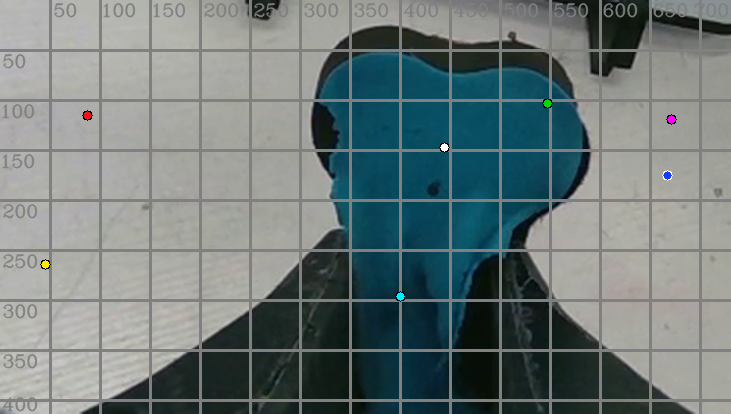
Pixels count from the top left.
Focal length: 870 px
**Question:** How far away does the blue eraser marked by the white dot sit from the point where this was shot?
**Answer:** 11.7 centimetres

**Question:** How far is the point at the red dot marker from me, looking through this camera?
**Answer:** 32.3 centimetres

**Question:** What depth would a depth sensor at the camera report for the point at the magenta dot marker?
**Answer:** 37.9 centimetres

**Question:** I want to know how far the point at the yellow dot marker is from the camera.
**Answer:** 30.7 centimetres

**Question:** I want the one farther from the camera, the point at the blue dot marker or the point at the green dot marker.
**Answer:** the point at the blue dot marker

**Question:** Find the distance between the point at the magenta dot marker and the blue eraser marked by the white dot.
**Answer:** 29.3 centimetres

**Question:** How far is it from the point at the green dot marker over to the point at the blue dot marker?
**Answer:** 27.8 centimetres

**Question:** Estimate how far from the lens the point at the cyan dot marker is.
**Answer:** 12.4 centimetres

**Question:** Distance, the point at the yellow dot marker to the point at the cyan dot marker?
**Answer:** 21.4 centimetres

